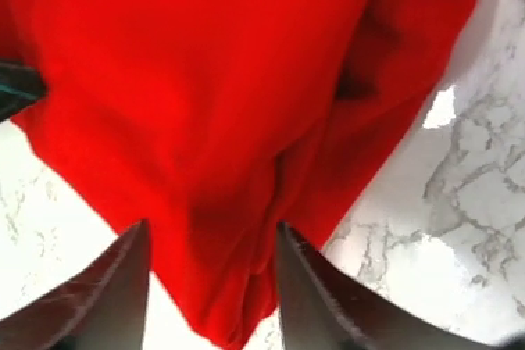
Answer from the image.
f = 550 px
In the gripper's forward direction, the gap from the tips to the red cloth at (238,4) measures 5.2 cm.
To be in line with the red cloth, the fingertips should slide 0.8 cm to the right.
